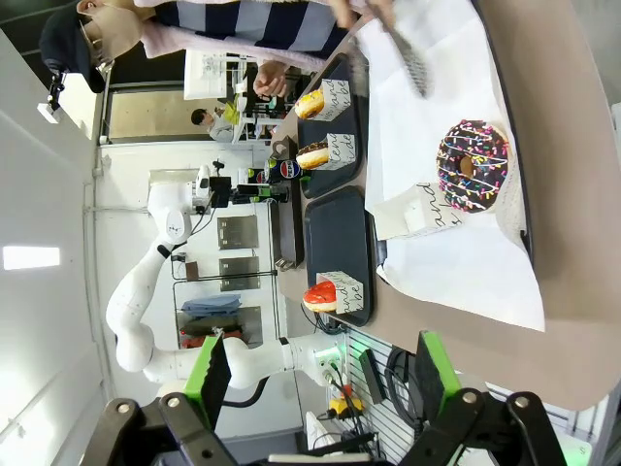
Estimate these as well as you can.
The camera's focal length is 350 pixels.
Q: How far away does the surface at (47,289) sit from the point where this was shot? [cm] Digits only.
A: 224.1
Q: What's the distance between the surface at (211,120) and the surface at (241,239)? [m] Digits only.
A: 1.239
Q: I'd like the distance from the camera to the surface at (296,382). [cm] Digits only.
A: 355.8
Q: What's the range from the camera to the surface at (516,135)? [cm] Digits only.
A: 30.5
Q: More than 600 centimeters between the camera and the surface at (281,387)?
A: no
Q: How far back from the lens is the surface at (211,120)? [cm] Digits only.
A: 321.9
